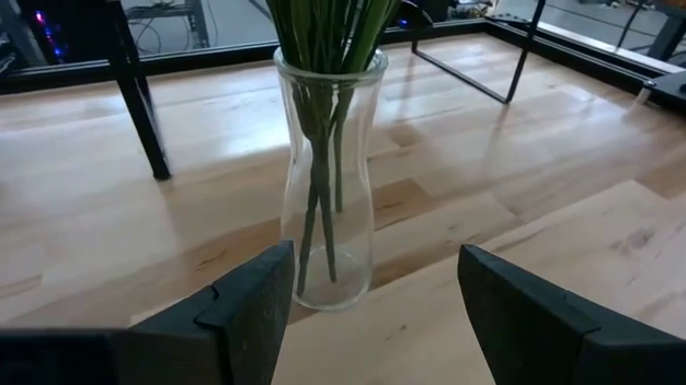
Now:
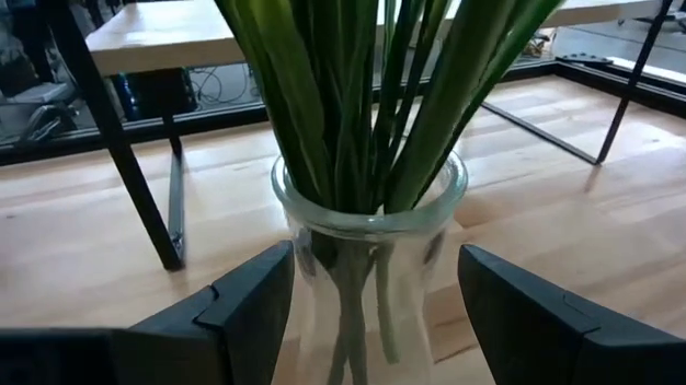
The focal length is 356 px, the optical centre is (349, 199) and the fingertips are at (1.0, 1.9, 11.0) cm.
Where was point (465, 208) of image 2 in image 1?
[400, 134]
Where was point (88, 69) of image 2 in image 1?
out of view
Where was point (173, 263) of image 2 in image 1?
[163, 172]
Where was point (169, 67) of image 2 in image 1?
out of view
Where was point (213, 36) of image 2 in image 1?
out of view
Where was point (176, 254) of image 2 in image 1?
[166, 166]
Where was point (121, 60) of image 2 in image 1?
out of view
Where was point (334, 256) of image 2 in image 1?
[313, 124]
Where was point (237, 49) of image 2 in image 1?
out of view
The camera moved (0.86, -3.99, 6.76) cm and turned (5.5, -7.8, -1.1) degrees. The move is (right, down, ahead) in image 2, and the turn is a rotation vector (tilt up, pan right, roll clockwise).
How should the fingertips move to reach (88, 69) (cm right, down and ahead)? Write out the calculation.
In image 1: out of view, so can't triangulate
Depth ≈ 16.9 cm
Right of the camera ≈ -12.6 cm
Down from the camera ≈ -6.3 cm
Offset = (right, down, depth) - fingertips = (-12.6, -6.3, 16.9) - (1.0, 1.9, 11.0) = (-13.6, -8.2, 5.9) cm
Between the fingers? no
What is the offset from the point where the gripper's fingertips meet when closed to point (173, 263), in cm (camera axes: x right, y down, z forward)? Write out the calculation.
In image 1: (163, 172)
Lens distortion: small
Corrected for the turn = (163, 172) rotated by (-5.5, 7.8, 1.1) degrees = (222, 204)
Shift in y = 204 - 263 = -59 px
Pixels from centre = 204 - 199 = 5 px
Depth = (focal length · move down - pixels from centre · move ahead) / shift = (356 · (-3.99) - 5 · 6.76) / (-59) = (-1420.44 - 33.8) / (-59) = -1454.24 / (-59) = 24.6 cm
Right of the camera = (x - centre x) · depth / focal length = (173 - 349) · 24.6 / 356 = -12.2 cm
Down from the camera = (y - centre y) · depth / focal length = (263 - 199) · 24.6 / 356 = 4.4 cm
Offset = (right, down, depth) - fingertips = (-12.2, 4.4, 24.6) - (1.0, 1.9, 11.0) = (-13.2, 2.5, 13.6) cm
Between the fingers? no
